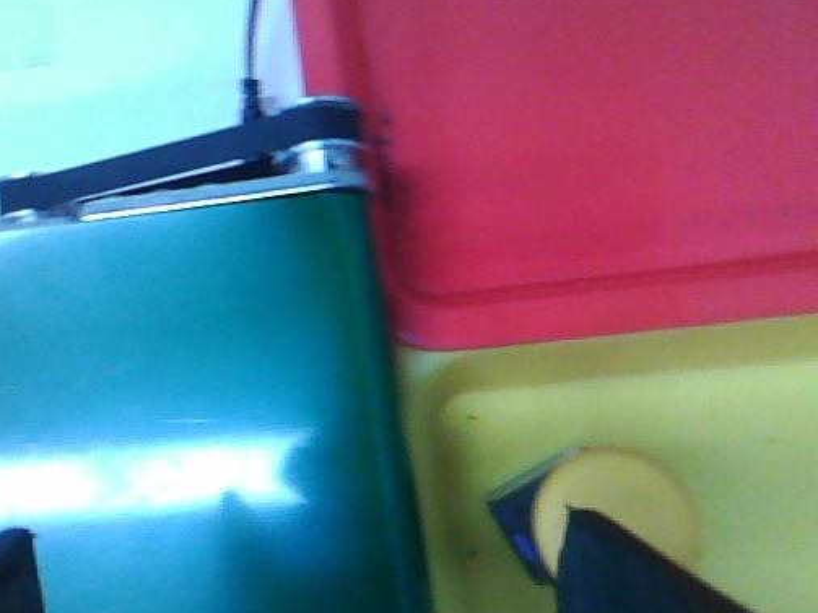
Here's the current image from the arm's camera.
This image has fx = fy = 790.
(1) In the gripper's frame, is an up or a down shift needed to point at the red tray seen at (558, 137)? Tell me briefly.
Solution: Move the gripper up.
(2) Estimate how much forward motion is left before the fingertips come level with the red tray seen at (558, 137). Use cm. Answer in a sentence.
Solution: The forward offset of the red tray seen at (558, 137) from the gripper's fingertips along the gripper's pointing direction is 19.0 cm.
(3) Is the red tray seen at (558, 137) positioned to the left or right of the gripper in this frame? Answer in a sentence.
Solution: With respect to the fingers, the red tray seen at (558, 137) is located on the right.
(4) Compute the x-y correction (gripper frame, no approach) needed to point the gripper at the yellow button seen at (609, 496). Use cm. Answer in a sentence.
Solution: It's 7.4 cm to the right and 2.6 cm down in the gripper's frame.
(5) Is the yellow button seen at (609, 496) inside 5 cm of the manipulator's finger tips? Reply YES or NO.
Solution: NO
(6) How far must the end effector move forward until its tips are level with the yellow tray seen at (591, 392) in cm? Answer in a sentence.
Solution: The approach-axis offset between the TCP and the yellow tray seen at (591, 392) is 14.5 cm.
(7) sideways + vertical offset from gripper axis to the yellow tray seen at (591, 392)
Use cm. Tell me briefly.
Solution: It's 9.7 cm to the right and 3.1 cm down.
